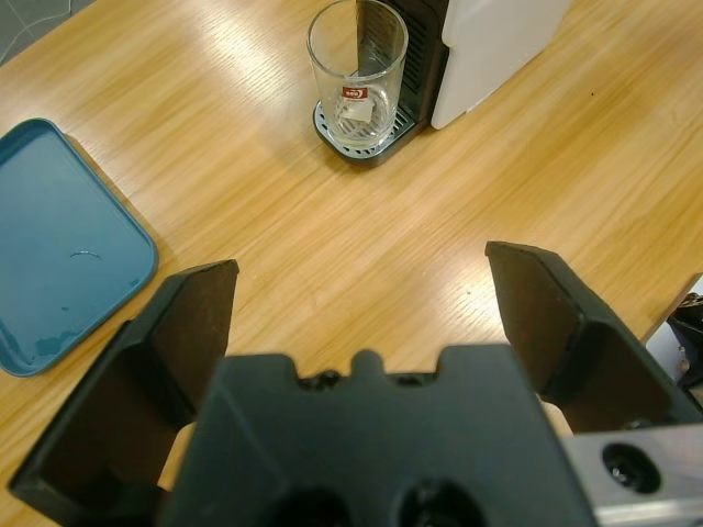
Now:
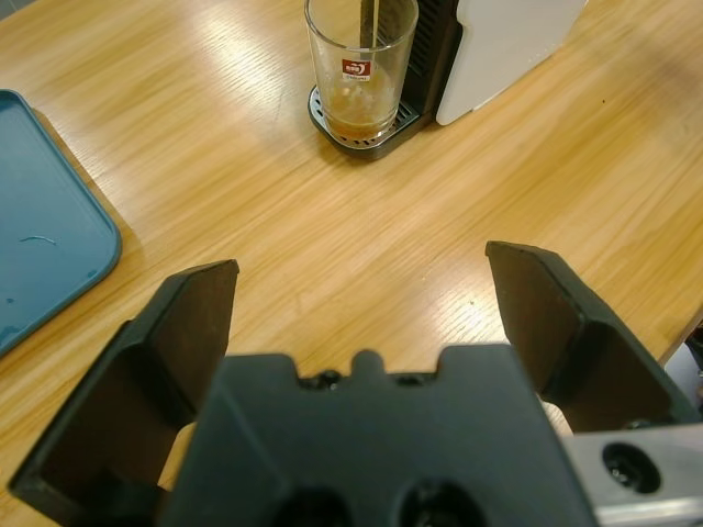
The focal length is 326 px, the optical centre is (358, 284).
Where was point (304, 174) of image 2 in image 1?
[313, 182]
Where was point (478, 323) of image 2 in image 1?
[474, 310]
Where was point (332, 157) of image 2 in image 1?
[337, 165]
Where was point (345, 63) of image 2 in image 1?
[345, 89]
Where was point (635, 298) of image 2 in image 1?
[621, 281]
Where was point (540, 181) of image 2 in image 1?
[531, 176]
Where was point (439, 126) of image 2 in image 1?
[435, 130]
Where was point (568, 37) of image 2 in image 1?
[558, 32]
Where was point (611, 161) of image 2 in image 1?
[599, 153]
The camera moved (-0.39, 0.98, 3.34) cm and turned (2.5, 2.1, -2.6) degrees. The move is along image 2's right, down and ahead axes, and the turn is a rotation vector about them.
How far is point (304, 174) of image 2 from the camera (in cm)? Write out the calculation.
Same point in image 1: (313, 182)
Lens distortion: small
With the camera's turn undone = (313, 182) rotated by (-2.5, -2.1, 2.6) degrees = (306, 195)
Parallax in y = 195 − 174 = 21 px
Pixels from centre = 195 − 284 = -89 px
Depth = (focal length × move down − pixels from centre × move ahead) ÷ parallax = (326 × 0.98 − (-89) × 3.34) ÷ 21 = (319.48 − (-297.26)) ÷ 21 = 616.74 ÷ 21 = 29.4 cm
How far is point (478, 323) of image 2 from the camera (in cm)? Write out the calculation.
Same point in image 1: (474, 310)
Lens distortion: small
With the camera's turn undone = (474, 310) rotated by (-2.5, -2.1, 2.6) degrees = (460, 329)
Parallax in x = 460 − 478 = -18 px
Pixels from centre = 460 − 358 = 102 px
Depth = (focal length × move right − pixels from centre × move ahead) ÷ parallax = (326 × (-0.39) − 102 × 3.34) ÷ (-18) = (-127.14 − 340.68) ÷ (-18) = -467.82 ÷ (-18) = 26.0 cm
